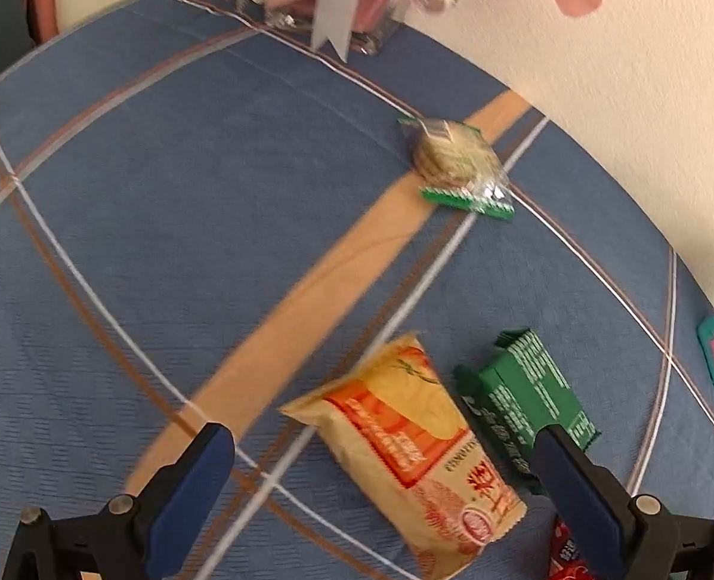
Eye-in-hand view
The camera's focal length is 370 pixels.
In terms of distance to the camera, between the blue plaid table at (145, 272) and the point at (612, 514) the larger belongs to the blue plaid table at (145, 272).
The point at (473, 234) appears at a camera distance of 0.202 meters.
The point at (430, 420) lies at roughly 0.116 meters from the camera.
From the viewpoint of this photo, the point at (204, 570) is 0.104 meters away.
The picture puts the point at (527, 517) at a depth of 0.143 meters.
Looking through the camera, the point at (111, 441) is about 0.115 meters away.
